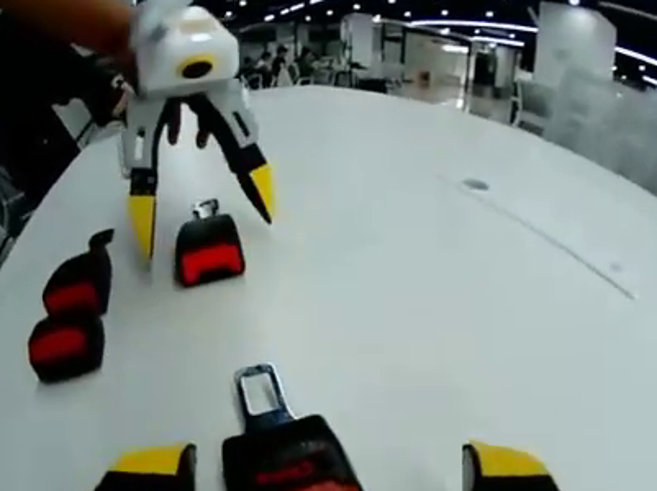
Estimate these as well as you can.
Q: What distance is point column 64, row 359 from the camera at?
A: approx. 154 mm
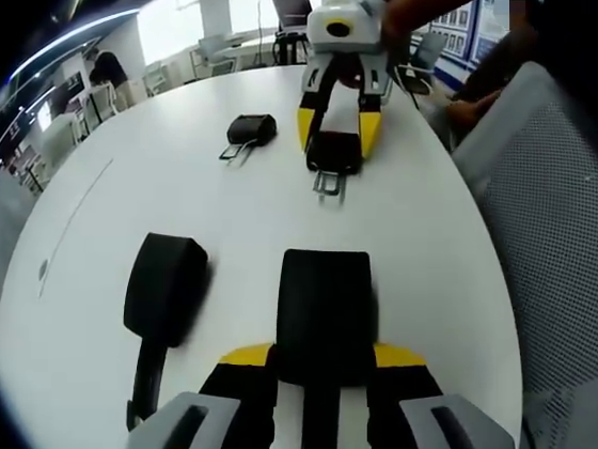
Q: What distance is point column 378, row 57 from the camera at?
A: approx. 188 mm
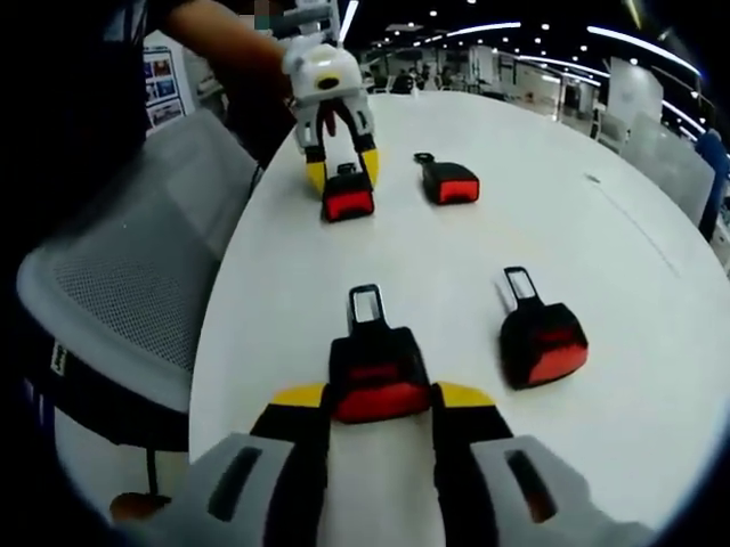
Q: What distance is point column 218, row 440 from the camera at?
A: approx. 107 mm
